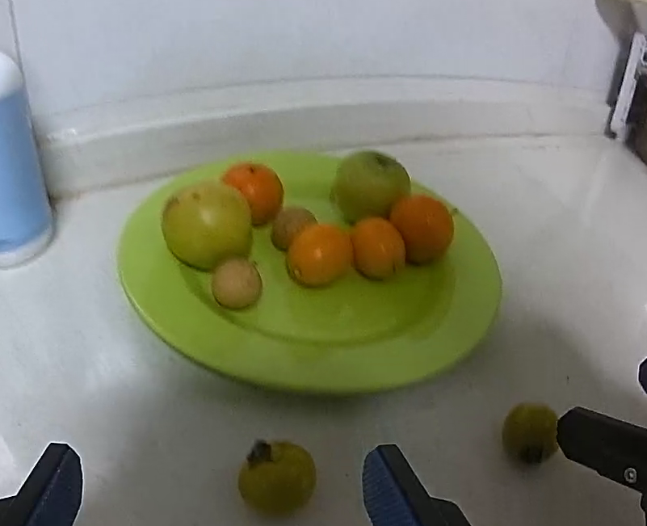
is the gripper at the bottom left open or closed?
It's open, with a wide gap between its two fingers.
closer to camera: the surface at x=531, y=442 or the surface at x=249, y=75?
The surface at x=531, y=442
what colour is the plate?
The plate is bright lime green.
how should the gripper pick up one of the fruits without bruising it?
grip gently around its middle
What distance is the surface at x=302, y=14 from the camera at? Roughly is fine.
36 cm
Find the distance between the small green fruit at x=278, y=477 and the camera. Roughly is fine.
16 cm
